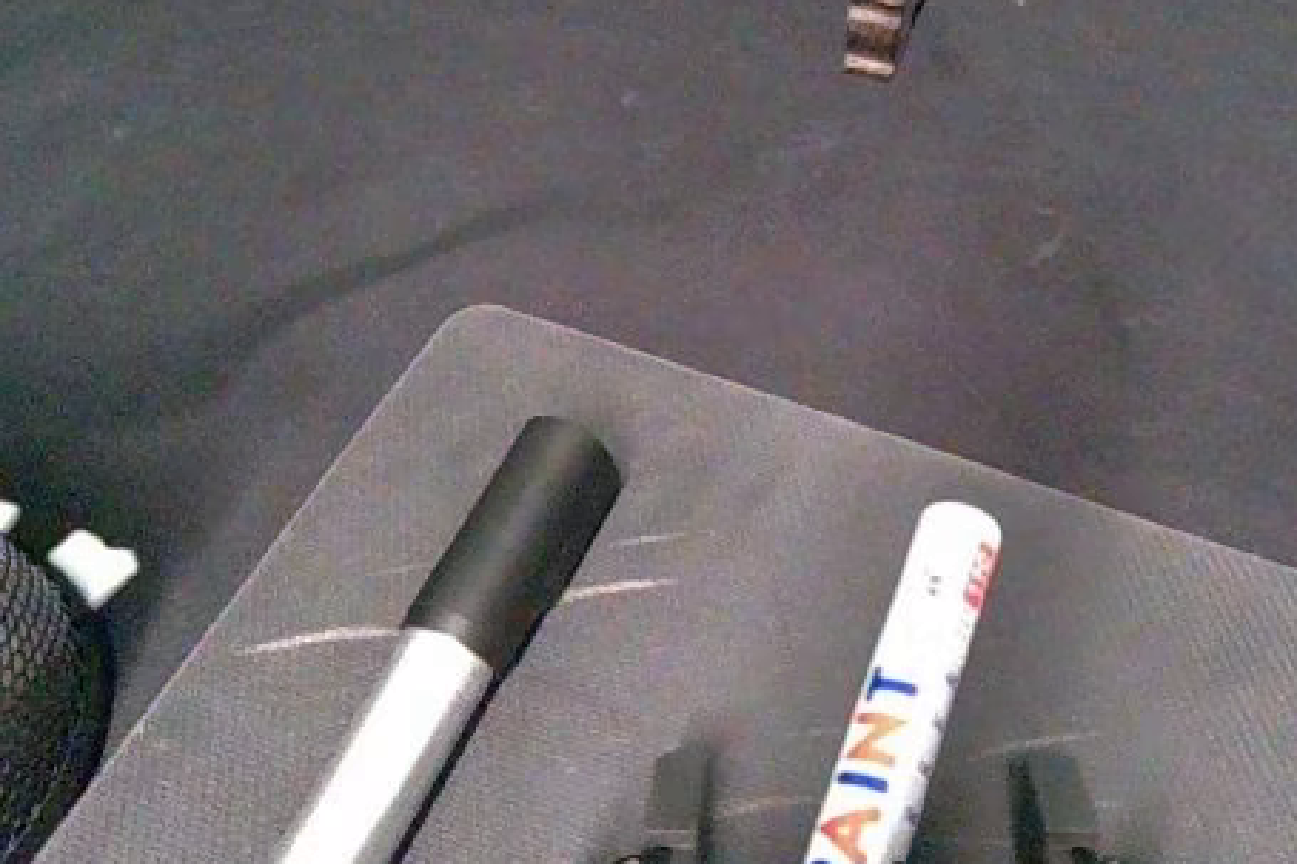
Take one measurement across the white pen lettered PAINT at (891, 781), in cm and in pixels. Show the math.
Actual size ≈ 1.5 cm
Edges: (836, 763), (925, 793)
Size in the image = √((925 − 836)² + (793 − 763)²) = 94 px
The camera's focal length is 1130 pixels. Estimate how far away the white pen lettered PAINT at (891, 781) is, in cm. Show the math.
Distance = focal length × actual size ÷ size in the image = 1130 × 1.5 ÷ 94 = 18.0 cm
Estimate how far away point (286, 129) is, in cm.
28.0
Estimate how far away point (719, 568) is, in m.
0.211
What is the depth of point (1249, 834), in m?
0.184
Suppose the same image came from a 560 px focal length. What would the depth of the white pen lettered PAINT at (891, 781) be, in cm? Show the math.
Distance = focal length × actual size ÷ size in the image = 560 × 1.5 ÷ 94 = 8.9 cm
